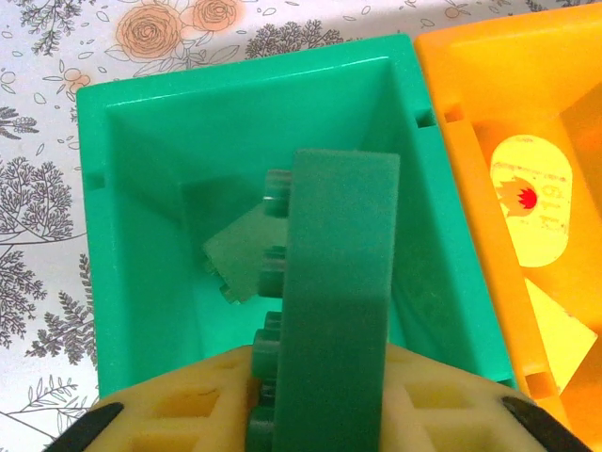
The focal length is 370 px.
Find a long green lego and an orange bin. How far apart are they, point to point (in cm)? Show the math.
Long green lego: pixel (318, 353), depth ≈ 6.6 cm
Orange bin: pixel (521, 75), depth ≈ 15.9 cm
Gap across the image ≈ 12.9 cm
Depth gap = 15.9 - 6.6 = 9.3 cm
Total distance = √(gap across the image² + depth gap²) = √(12.9² + 9.3²) = 15.9 cm
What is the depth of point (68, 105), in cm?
21.0
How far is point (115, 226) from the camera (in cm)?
11.6
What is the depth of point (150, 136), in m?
0.142
